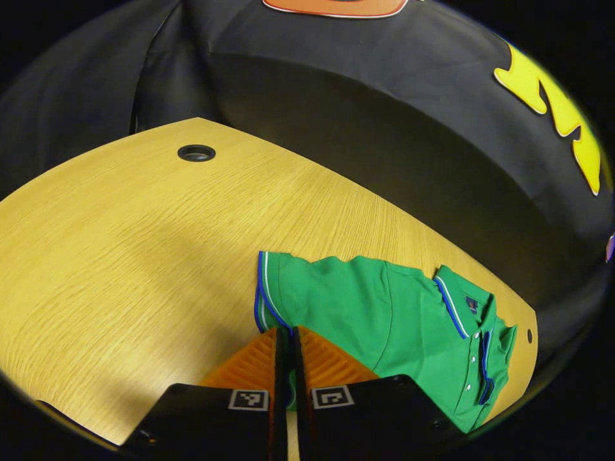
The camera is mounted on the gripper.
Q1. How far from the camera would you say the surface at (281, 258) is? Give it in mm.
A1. The surface at (281, 258) sits about 151 mm away.

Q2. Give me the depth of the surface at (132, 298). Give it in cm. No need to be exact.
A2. Roughly 9 cm.

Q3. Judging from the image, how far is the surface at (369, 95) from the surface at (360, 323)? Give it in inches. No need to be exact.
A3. Somewhere around 11 in.

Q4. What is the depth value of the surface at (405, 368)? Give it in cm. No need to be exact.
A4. Close to 11 cm.

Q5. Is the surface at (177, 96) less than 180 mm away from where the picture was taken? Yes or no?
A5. no

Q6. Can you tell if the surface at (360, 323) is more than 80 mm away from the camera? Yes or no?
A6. yes

